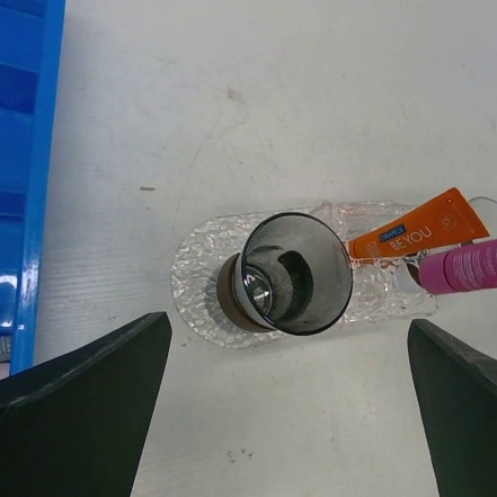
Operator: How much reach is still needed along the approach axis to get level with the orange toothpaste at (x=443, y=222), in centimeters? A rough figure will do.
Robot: 16 cm.
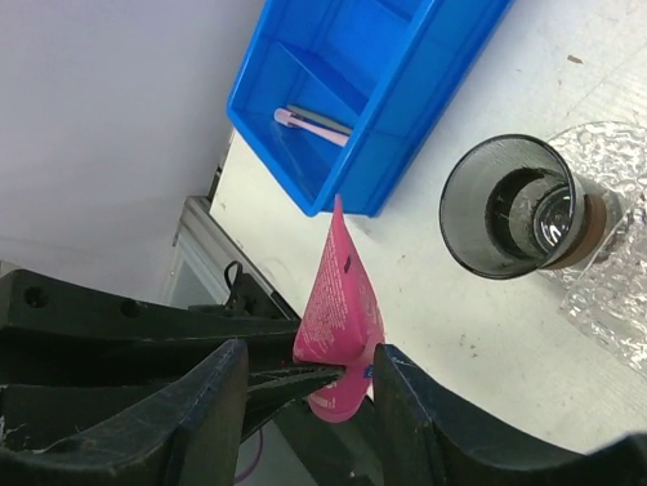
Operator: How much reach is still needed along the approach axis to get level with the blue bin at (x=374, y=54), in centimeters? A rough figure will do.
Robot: 41 cm.
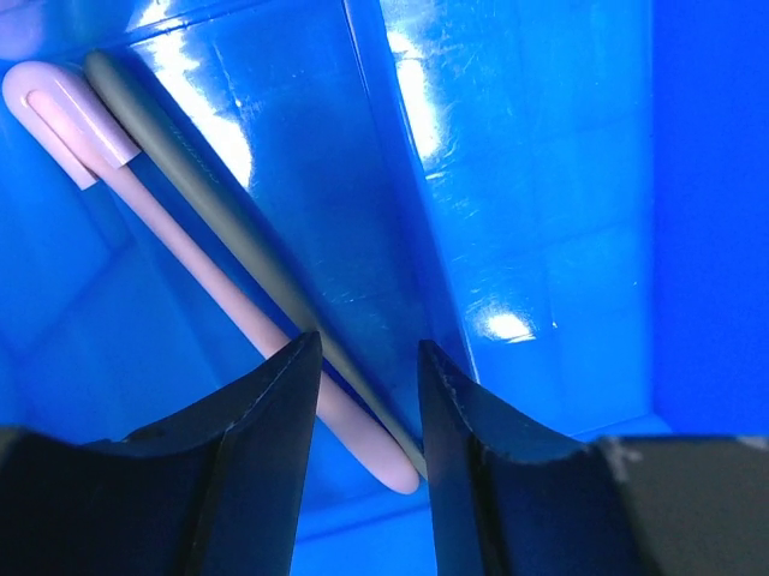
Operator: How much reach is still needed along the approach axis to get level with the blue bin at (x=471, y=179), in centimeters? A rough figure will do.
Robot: 4 cm.
